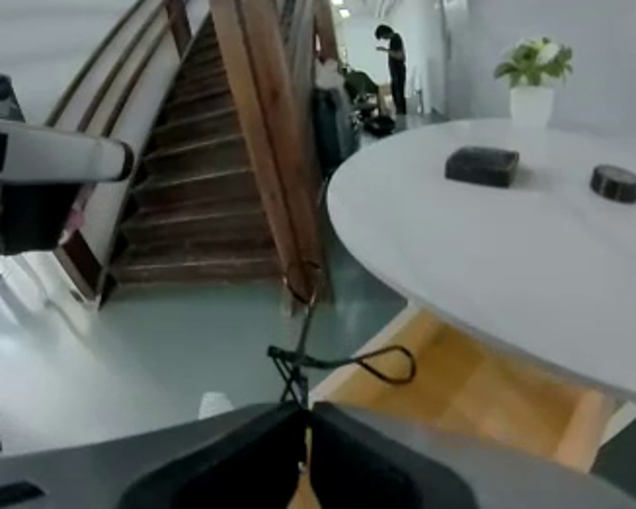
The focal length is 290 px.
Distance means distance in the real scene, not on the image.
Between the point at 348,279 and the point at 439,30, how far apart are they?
344.9cm

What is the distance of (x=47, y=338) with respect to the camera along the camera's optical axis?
134.6cm

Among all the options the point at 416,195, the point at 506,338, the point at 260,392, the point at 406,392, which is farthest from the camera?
the point at 260,392

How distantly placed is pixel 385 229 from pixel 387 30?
4.97m

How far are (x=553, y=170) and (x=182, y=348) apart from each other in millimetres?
1351

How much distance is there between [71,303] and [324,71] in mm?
2450

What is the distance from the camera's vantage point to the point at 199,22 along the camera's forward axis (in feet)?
8.39

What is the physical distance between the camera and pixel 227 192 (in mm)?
1682

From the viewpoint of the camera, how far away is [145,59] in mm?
1921

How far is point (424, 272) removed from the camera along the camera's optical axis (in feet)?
0.56

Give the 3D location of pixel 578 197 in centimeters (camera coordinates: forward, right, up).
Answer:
(20.9, 23.1, 5.1)

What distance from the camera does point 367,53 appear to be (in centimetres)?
406.8

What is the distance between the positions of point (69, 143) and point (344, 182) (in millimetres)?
247

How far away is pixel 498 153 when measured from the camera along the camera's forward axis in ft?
0.87

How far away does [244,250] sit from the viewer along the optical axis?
146.9cm

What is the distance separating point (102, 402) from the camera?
98.6 centimetres

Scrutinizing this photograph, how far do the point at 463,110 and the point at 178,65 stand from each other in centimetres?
283.0

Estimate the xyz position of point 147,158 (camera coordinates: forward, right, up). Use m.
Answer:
(1.856, -1.211, 0.685)

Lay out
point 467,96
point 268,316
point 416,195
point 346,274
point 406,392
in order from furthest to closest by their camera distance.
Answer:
1. point 467,96
2. point 346,274
3. point 268,316
4. point 406,392
5. point 416,195

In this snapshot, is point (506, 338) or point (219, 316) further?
point (219, 316)

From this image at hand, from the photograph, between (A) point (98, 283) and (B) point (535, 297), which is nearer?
(B) point (535, 297)

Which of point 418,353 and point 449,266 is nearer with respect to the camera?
point 449,266

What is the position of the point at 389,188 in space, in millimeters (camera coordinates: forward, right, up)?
(278, 70, 65)
